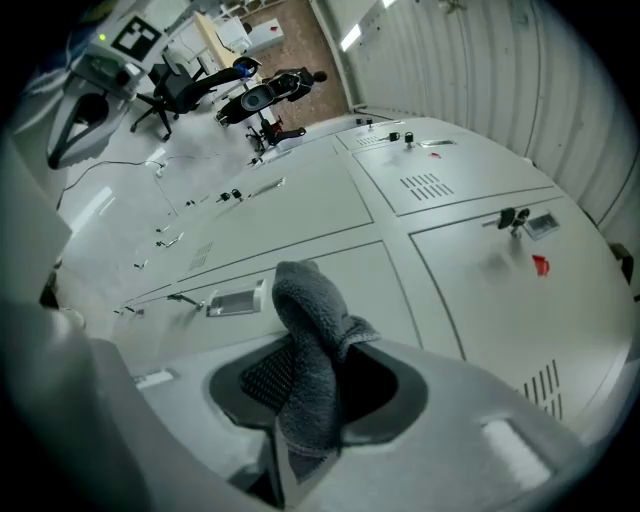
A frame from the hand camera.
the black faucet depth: not found
